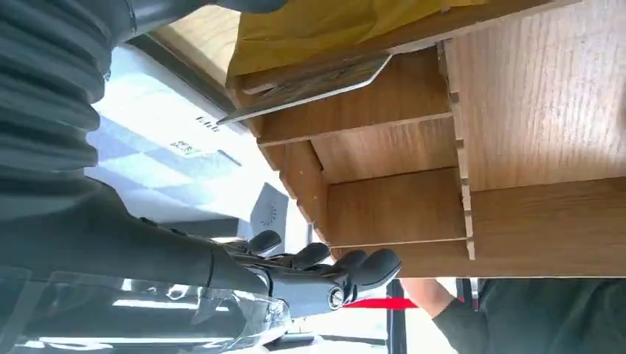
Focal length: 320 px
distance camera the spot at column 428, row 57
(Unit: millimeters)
Approximately 151 mm.
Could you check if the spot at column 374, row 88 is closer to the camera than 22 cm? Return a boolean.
True
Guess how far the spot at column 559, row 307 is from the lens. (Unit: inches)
Approximately 25.8 in.
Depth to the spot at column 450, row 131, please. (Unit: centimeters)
Approximately 19.7 cm.
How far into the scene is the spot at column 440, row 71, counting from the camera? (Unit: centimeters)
Approximately 14.4 cm.
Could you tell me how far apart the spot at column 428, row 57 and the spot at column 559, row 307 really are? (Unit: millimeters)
Approximately 752 mm.
